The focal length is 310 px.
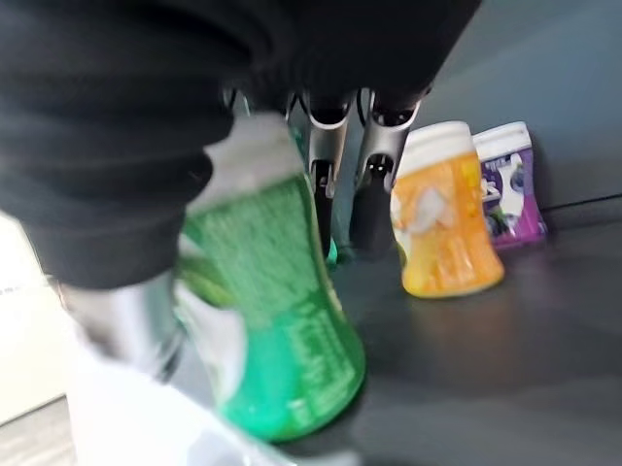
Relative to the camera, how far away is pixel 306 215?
99 mm

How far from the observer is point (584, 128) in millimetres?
262

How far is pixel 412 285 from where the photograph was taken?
0.210 m

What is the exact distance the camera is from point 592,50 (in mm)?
244

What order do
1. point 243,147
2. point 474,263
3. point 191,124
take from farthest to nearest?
point 474,263, point 243,147, point 191,124

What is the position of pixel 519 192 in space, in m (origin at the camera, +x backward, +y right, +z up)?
(-0.269, 0.195, 0.048)

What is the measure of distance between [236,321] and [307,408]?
36mm

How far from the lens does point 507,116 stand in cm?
30.0

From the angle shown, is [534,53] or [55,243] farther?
[534,53]

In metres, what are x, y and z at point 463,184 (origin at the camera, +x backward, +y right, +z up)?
(-0.187, 0.101, 0.038)

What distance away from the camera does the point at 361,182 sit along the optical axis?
12.4 centimetres

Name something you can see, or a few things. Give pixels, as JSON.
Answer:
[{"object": "orange container", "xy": [442, 215]}]

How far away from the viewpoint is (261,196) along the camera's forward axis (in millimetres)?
90

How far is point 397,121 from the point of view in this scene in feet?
0.353

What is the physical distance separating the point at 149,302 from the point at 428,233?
0.559 feet

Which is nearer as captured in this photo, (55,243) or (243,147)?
(55,243)

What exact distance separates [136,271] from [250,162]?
0.135 ft

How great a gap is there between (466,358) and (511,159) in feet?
0.719
